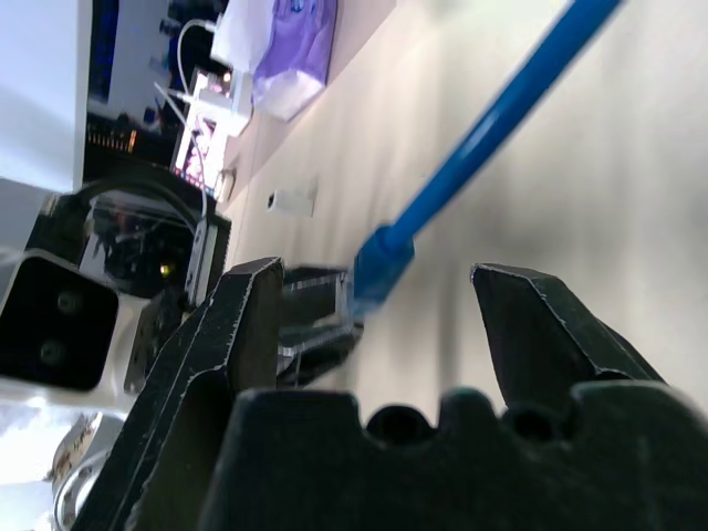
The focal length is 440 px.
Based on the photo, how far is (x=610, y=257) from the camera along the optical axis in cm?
13.2

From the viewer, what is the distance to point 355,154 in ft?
1.00

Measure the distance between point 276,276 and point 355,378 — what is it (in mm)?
139

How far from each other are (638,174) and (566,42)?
7.4 centimetres

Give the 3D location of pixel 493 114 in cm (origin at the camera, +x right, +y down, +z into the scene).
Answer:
(2.8, -2.9, 8.4)

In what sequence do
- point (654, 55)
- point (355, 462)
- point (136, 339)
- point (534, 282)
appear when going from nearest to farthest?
1. point (355, 462)
2. point (534, 282)
3. point (654, 55)
4. point (136, 339)

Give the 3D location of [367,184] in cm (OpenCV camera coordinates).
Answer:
(1.3, -5.0, 27.7)

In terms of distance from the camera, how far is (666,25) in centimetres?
13.4

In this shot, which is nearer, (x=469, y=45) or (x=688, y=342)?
(x=688, y=342)

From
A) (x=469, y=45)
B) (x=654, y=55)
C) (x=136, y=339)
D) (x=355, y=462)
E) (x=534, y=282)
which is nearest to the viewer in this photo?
(x=355, y=462)

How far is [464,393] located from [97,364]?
5.79 inches

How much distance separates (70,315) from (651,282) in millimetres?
186

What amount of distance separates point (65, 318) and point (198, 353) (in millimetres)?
117

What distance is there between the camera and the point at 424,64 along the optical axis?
9.77 inches

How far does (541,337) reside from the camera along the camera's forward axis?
77mm

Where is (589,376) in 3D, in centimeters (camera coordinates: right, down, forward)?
(3.6, 1.7, 6.4)

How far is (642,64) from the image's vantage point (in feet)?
0.46

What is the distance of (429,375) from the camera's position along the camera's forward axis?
0.616ft

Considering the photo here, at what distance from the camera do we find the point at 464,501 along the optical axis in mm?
48

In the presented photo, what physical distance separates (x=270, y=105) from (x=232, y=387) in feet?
1.31

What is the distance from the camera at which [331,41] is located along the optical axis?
15.24 inches

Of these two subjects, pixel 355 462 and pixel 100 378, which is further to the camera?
pixel 100 378
